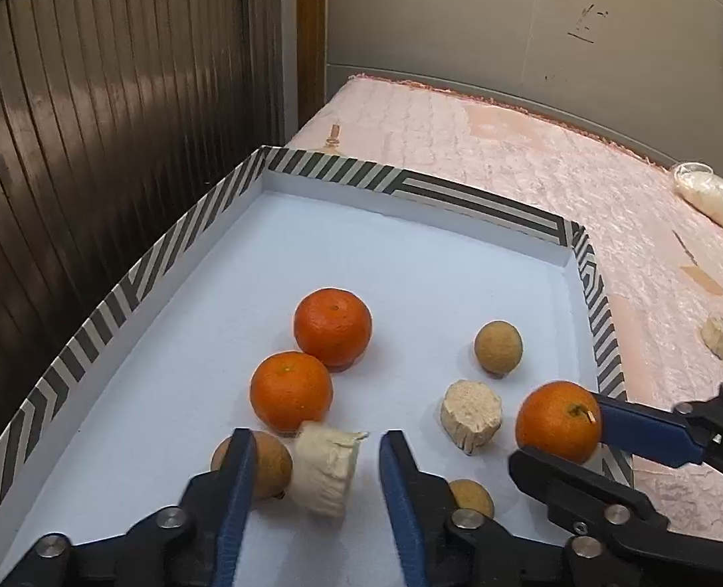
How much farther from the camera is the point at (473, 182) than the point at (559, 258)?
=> 3.3 in.
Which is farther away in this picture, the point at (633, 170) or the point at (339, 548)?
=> The point at (633, 170).
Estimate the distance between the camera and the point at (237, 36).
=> 18.5 in.
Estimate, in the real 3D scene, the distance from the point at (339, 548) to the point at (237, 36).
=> 23.1 in.
